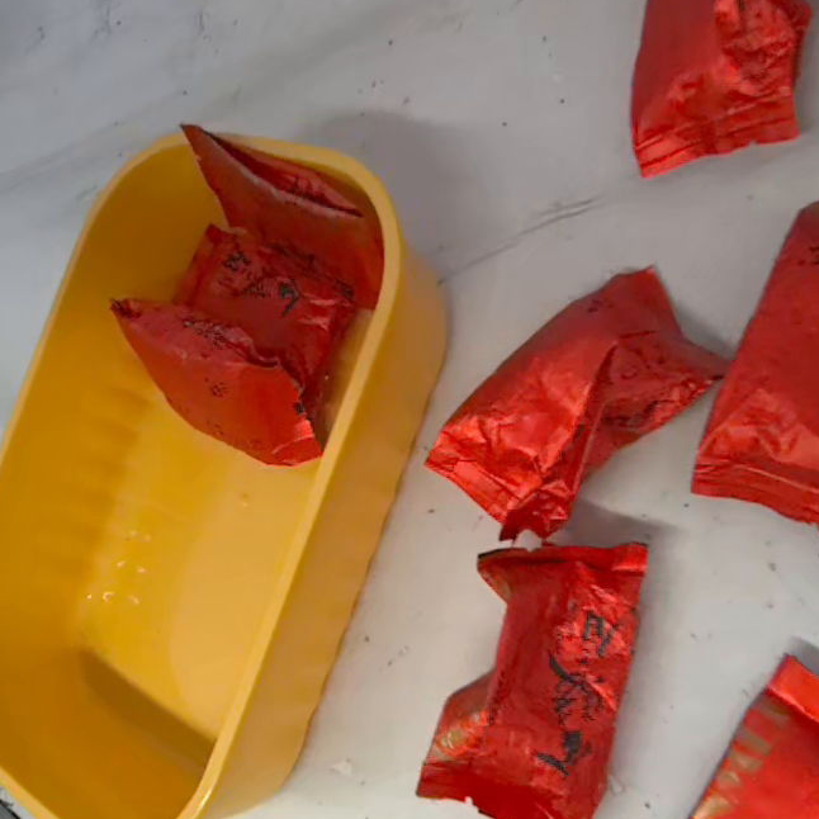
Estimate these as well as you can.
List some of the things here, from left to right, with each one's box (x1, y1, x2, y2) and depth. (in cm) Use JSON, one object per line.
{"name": "red foil packet", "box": [112, 299, 322, 465], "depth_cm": 31.9}
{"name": "red foil packet", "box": [176, 226, 356, 404], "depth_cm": 34.7}
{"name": "red foil packet", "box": [181, 126, 383, 309], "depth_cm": 30.3}
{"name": "red foil packet", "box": [426, 269, 726, 539], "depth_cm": 26.5}

